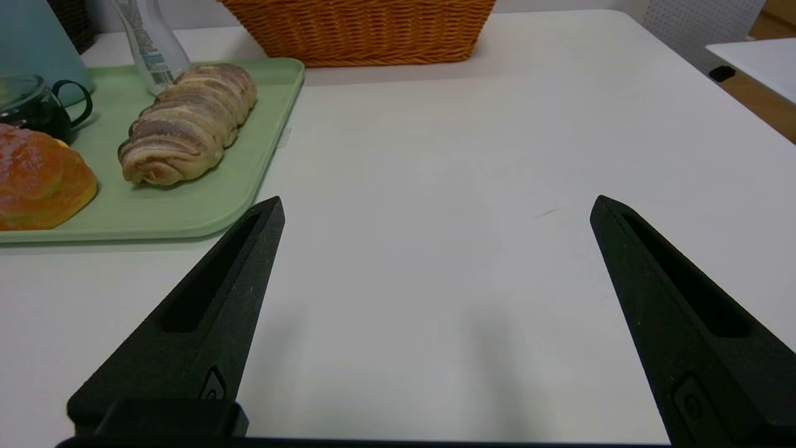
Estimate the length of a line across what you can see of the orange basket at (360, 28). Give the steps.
Physical span ~ 24.7 cm
Opposite edges: (250, 33), (479, 33)
Span in the image = 479 - 250 = 229 px
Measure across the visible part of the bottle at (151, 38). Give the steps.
Physical span ~ 4.0 cm
Opposite edges: (131, 49), (170, 29)
Span in the image = sqrt((170 - 131)**2 + (49 - 29)**2) = 44 px
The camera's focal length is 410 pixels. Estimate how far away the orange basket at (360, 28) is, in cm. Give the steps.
Depth = focal length * physical span / span in the image = 410 * 24.7 / 229 = 44.2 cm
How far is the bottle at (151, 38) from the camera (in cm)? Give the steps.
Depth = focal length * physical span / span in the image = 410 * 4.0 / 44 = 37.3 cm
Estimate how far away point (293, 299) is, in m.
0.22
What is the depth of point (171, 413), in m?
0.06
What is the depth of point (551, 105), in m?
0.38
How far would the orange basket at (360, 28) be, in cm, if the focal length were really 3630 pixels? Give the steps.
Depth = focal length * physical span / span in the image = 3630 * 24.7 / 229 = 391.5 cm
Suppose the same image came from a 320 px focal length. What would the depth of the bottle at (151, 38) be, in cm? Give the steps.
Depth = focal length * physical span / span in the image = 320 * 4.0 / 44 = 29.1 cm
